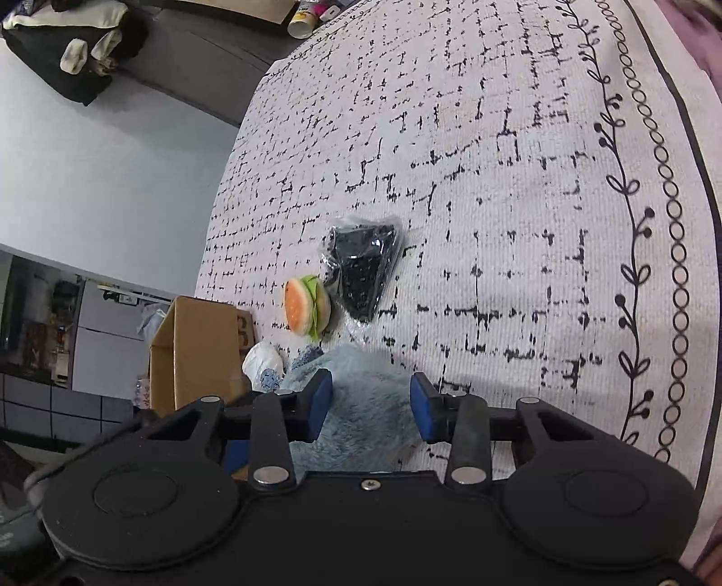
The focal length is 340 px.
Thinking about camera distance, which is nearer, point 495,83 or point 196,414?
point 196,414

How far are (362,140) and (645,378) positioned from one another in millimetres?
294

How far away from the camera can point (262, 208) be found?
419 millimetres

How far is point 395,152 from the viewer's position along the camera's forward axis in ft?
0.847

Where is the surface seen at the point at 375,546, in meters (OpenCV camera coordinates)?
(0.001, 0.037, 0.040)

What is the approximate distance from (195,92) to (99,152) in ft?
1.800

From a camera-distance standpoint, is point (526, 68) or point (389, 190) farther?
point (389, 190)

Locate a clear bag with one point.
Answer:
[366,271]

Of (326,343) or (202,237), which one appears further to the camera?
(202,237)

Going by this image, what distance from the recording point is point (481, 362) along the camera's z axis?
0.580 feet

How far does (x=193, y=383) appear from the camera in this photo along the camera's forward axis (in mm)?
292

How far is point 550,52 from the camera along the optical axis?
0.549 ft

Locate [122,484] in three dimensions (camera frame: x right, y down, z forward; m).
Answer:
(-0.045, 0.034, 0.042)

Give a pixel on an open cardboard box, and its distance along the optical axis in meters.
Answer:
(194,352), 0.309 meters

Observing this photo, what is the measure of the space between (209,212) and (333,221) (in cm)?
142.3

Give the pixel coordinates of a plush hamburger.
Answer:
(307, 311)

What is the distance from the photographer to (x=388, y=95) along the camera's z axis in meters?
0.290

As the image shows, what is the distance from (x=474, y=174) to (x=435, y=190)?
32 mm

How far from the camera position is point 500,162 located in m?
0.181

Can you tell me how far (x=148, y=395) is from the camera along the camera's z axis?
6.614ft
